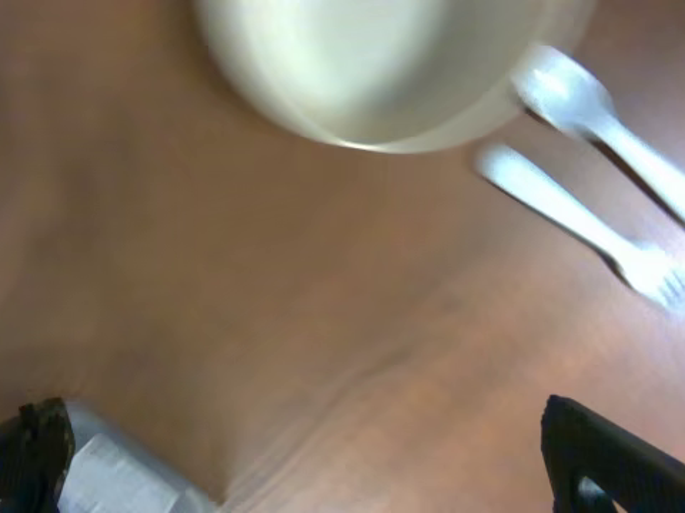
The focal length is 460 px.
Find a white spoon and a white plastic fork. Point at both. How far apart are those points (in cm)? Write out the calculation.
White spoon: pixel (561, 91), depth ≈ 26.4 cm
White plastic fork: pixel (647, 268), depth ≈ 28.3 cm
Difference across the image ≈ 12.1 cm
Depth difference = 28.3 - 26.4 = 1.9 cm
Total distance = √(difference across the image² + depth difference²) = √(12.1² + 1.9²) = 12.2 cm
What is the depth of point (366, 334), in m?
0.327
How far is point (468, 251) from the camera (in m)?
0.302
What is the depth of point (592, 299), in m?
0.296
